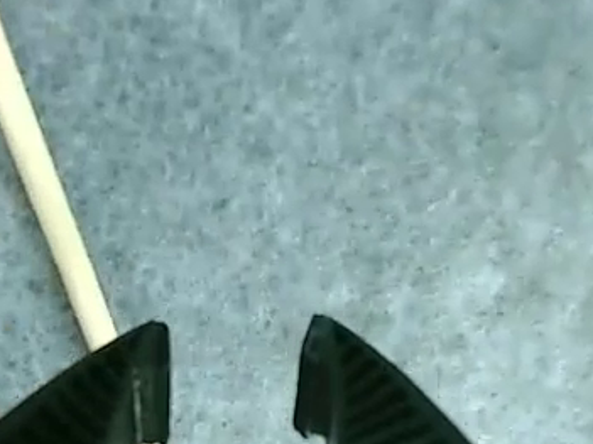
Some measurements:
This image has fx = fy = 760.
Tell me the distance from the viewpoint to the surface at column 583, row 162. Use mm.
155 mm
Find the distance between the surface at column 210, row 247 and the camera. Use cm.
15.1 cm
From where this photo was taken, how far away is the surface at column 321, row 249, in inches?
6.1 in
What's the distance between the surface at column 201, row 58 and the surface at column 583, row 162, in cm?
7.7 cm
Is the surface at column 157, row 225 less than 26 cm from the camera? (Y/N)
Y
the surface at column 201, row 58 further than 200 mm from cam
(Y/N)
N
